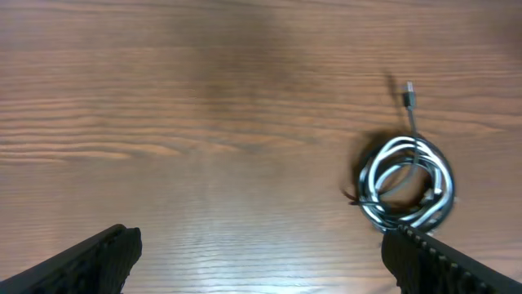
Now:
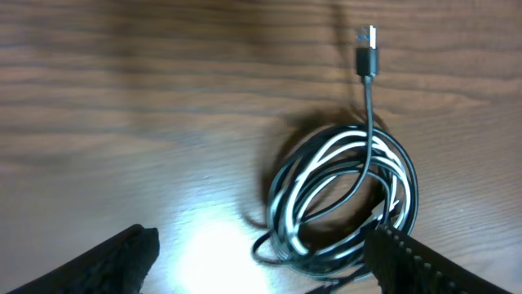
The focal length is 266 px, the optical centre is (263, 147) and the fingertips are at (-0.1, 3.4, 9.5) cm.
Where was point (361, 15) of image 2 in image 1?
[404, 80]
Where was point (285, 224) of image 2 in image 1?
[369, 185]
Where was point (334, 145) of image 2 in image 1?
[393, 145]
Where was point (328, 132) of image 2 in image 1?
[390, 139]
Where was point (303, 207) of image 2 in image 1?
[379, 181]
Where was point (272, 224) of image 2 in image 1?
[361, 189]
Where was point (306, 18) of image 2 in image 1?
[372, 82]
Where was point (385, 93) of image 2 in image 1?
[424, 121]
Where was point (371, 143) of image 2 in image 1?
[417, 145]
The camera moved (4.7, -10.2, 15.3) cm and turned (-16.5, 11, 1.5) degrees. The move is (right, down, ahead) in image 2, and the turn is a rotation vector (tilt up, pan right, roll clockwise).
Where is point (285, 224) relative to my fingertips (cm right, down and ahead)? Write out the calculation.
Match in image 1: (369, 185)
Lens distortion: small
With the camera's turn undone = (369, 185) rotated by (16.5, -11, -1.5) degrees = (313, 106)
Shift in y = 106 - 224 = -118 px
Pixels from centre = 106 - 147 = -41 px
Depth = (focal length · move down - pixels from centre · move ahead) / shift = (266 · (-10.2) - (-41) · 15.3) / (-118) = (-2713.2 - (-627.3)) / (-118) = -2085.9 / (-118) = 17.7 cm
Right of the camera = (x - centre x) · depth / focal length = (285 - 263) · 17.7 / 266 = 1.5 cm
Down from the camera = (y - centre y) · depth / focal length = (224 - 147) · 17.7 / 266 = 5.1 cm
Offset = (right, down, depth) - fingertips = (1.5, 5.1, 17.7) - (-0.1, 3.4, 9.5) = (1.6, 1.7, 8.2) cm
Would closing now pinch that exact spot? no
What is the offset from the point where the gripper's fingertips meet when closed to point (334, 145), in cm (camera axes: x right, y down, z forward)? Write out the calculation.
Match in image 1: (393, 145)
Lens distortion: small
With the camera's turn undone = (393, 145) rotated by (16.5, -11, -1.5) degrees = (337, 66)
Shift in y = 66 - 145 = -79 px
Pixels from centre = 66 - 147 = -81 px
Depth = (focal length · move down - pixels from centre · move ahead) / shift = (266 · (-10.2) - (-81) · 15.3) / (-79) = (-2713.2 - (-1239.3)) / (-79) = -1473.9 / (-79) = 18.7 cm
Right of the camera = (x - centre x) · depth / focal length = (334 - 263) · 18.7 / 266 = 5.0 cm
Down from the camera = (y - centre y) · depth / focal length = (145 - 147) · 18.7 / 266 = -0.1 cm
Offset = (right, down, depth) - fingertips = (5.0, -0.1, 18.7) - (-0.1, 3.4, 9.5) = (5.1, -3.5, 9.2) cm
Would closing now pinch that exact spot? no
